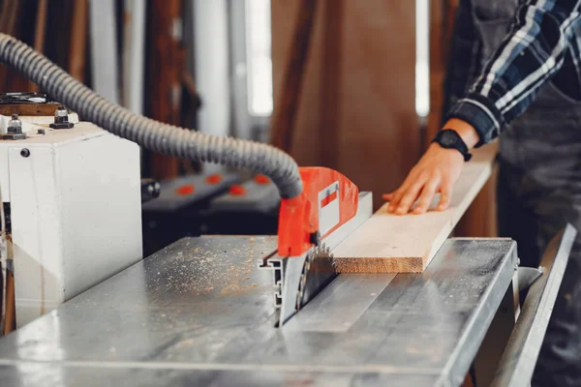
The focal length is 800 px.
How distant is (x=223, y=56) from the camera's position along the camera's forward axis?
152 inches

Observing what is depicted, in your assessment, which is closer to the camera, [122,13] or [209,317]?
[209,317]

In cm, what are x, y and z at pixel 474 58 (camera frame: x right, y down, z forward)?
(51, -38, 223)

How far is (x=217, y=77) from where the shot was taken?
152 inches

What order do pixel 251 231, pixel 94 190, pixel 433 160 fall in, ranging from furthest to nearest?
pixel 251 231
pixel 433 160
pixel 94 190

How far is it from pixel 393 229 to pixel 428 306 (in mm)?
385

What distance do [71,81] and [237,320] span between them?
0.36 metres

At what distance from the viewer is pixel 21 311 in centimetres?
117

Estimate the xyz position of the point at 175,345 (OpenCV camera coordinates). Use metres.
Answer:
(-0.13, 0.18, 0.93)

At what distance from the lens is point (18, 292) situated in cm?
116

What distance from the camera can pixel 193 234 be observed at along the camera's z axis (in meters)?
2.72

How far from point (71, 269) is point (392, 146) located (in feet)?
6.65

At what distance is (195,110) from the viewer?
3527 millimetres

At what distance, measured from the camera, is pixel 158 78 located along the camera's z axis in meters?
3.38

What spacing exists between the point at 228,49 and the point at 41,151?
2.87 m

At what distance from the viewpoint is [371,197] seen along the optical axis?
1580 mm

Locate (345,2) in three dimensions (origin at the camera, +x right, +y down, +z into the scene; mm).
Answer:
(206, -721, 3018)

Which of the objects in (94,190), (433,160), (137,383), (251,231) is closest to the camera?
(137,383)

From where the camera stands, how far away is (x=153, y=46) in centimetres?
335

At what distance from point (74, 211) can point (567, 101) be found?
134 centimetres

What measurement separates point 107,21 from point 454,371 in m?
2.69

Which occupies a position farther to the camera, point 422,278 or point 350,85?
point 350,85

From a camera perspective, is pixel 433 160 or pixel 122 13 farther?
pixel 122 13
